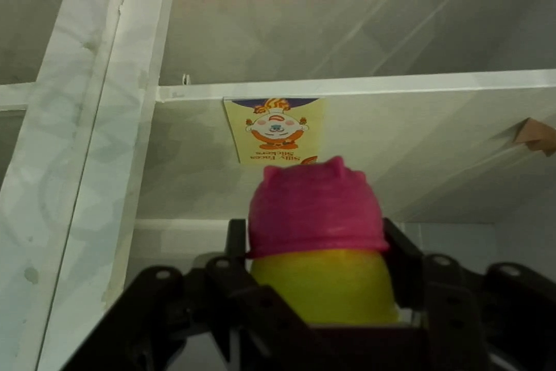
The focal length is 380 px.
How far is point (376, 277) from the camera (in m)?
0.13
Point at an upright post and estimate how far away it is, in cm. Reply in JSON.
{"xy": [116, 128], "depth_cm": 35.1}
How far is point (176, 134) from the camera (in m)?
0.46
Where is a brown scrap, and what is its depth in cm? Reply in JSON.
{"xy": [538, 134], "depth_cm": 39.4}
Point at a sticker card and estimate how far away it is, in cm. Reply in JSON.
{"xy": [275, 128], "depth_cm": 43.1}
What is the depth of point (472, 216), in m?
0.66
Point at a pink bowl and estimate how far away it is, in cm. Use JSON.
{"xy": [316, 211], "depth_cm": 14.0}
